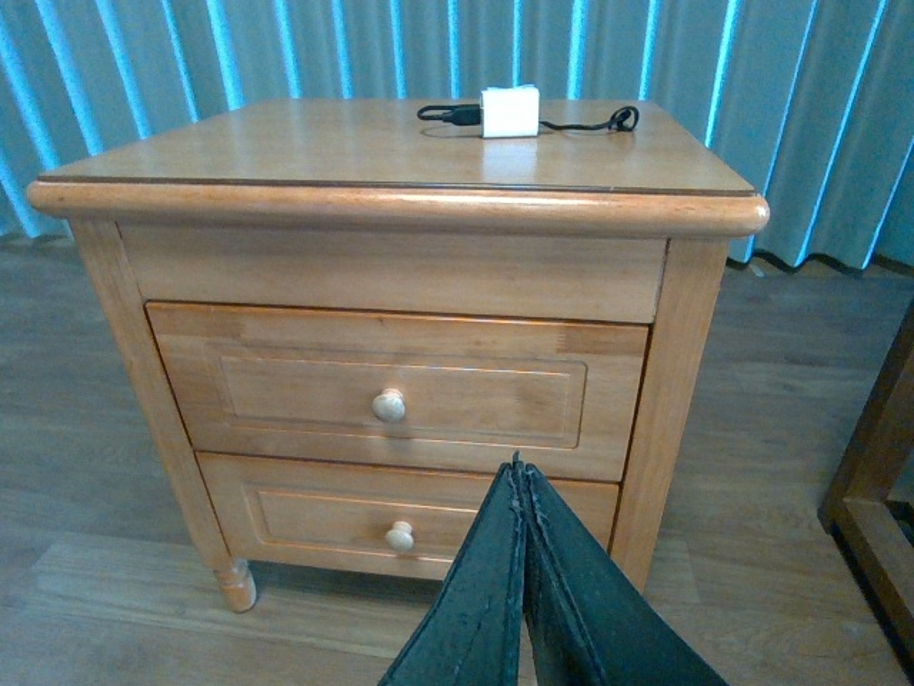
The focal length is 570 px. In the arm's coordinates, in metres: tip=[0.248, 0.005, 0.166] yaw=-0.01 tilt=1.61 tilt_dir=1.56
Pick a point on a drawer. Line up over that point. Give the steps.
Drawer: pixel (277, 382)
Where the gripper would land: below the image
Gap right in the image ~ -0.158 m
Gap up in the image ~ 0.309 m
Image right, in the arm's axes = (cos(yaw), sin(yaw)) = (cos(-0.01), sin(-0.01)) = (1.000, -0.010)
Image up, in the arm's axes = (-sin(yaw), cos(yaw)) = (0.010, 1.000)
Move = gap right * image right + gap up * image up = -0.158 * (1.000, -0.010) + 0.309 * (0.010, 1.000) = (-0.155, 0.311) m
New position = tip + move = (0.248, 0.005) + (-0.155, 0.311) = (0.093, 0.316) m
Length of the move = sqrt((-0.155)**2 + 0.311**2) = 0.347 m
Lined up before the move (within 0.02 m)? 0.347 >= 0.02, so no
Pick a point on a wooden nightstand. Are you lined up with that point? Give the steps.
Wooden nightstand: pixel (363, 300)
Where the gripper would land: below the image
Gap right in the image ~ -0.080 m
Gap up in the image ~ 0.296 m
Image right, in the arm's axes = (cos(yaw), sin(yaw)) = (cos(-0.01), sin(-0.01)) = (1.000, -0.010)
Image up, in the arm's axes = (-sin(yaw), cos(yaw)) = (0.010, 1.000)
Move = gap right * image right + gap up * image up = -0.080 * (1.000, -0.010) + 0.296 * (0.010, 1.000) = (-0.077, 0.297) m
New position = tip + move = (0.248, 0.005) + (-0.077, 0.297) = (0.171, 0.302) m
Length of the move = sqrt((-0.077)**2 + 0.297**2) = 0.307 m
Lined up (within 0.02 m)? 0.307 >= 0.02, so no
